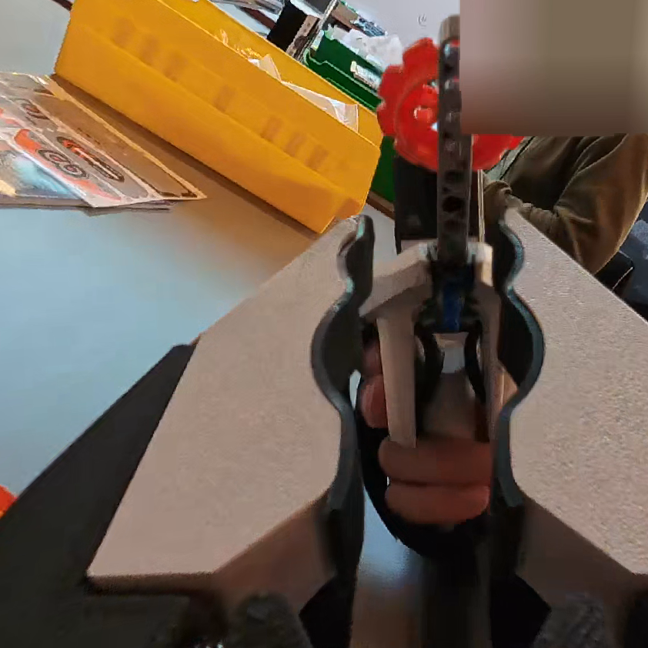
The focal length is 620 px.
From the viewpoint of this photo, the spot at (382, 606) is 266 millimetres away.
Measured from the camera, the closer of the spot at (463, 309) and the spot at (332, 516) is the spot at (332, 516).
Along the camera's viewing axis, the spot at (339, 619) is 250 millimetres out.
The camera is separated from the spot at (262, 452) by 81 millimetres.
